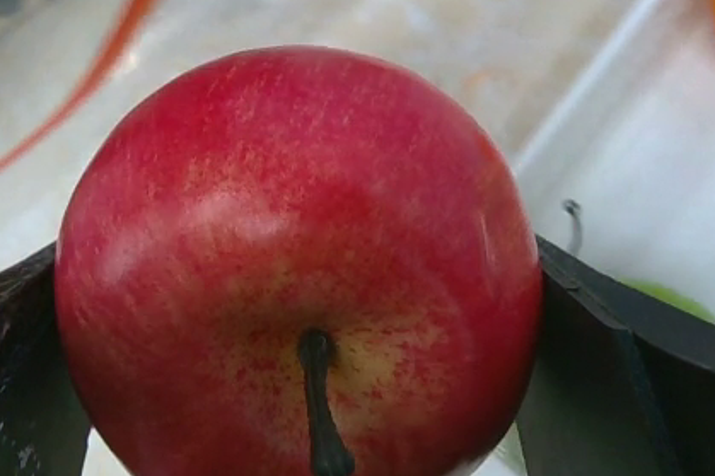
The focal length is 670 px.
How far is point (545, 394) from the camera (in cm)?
11.4
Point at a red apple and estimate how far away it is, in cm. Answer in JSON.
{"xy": [299, 265], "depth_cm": 8.8}
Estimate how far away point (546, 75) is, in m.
0.340
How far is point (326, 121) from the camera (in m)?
0.093
